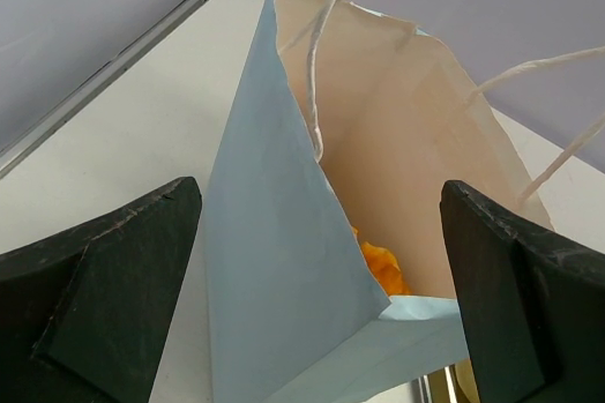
* **left/right shift for the bag at pixel [308, 336]:** Left by 0.7 cm
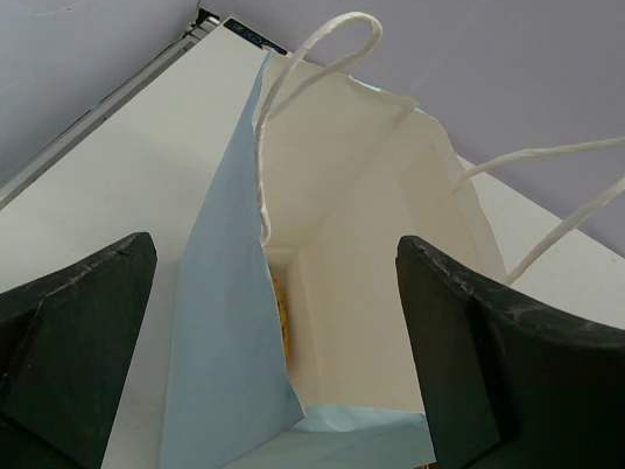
* **left/right shift for the bag at pixel [353, 170]:** Right by 5.6 cm
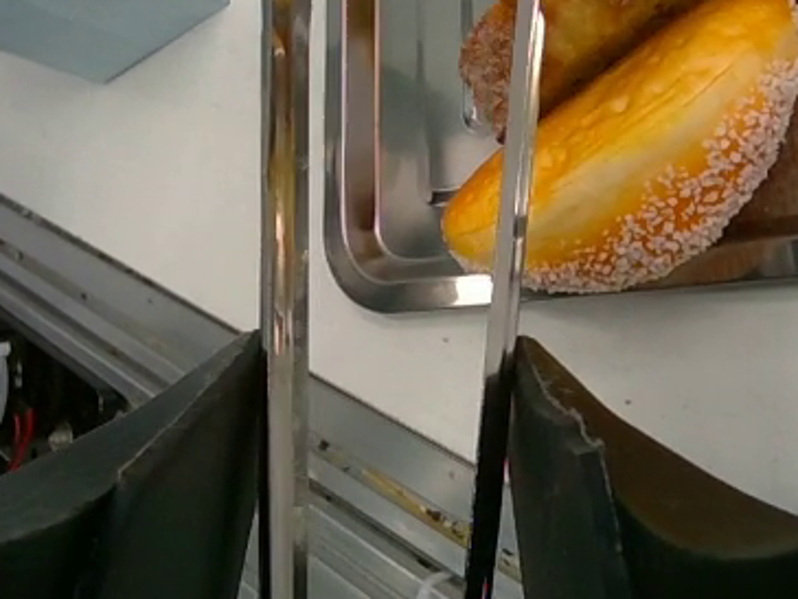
* **left/right shift for the golden bun at pixel [665, 145]:** Right by 6.6 cm
